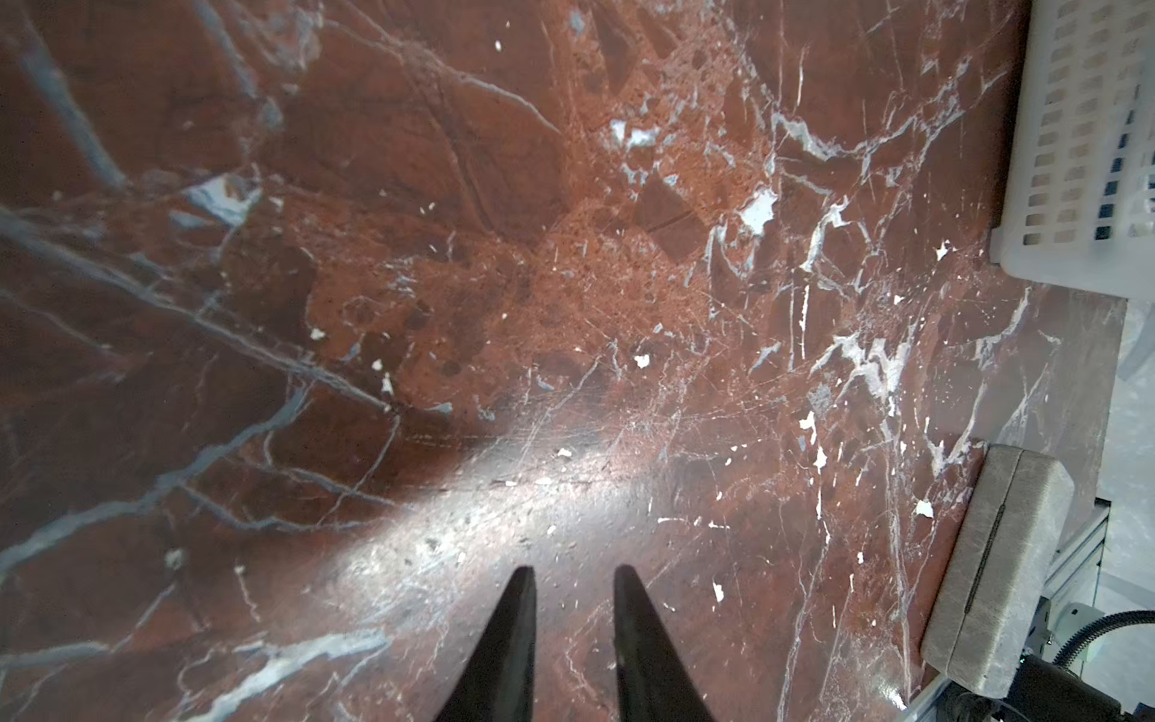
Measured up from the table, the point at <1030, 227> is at 2.1 centimeters.
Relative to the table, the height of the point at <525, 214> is 0.0 centimeters.
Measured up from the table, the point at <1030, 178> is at 1.7 centimeters.
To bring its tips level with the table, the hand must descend 4.4 centimeters.
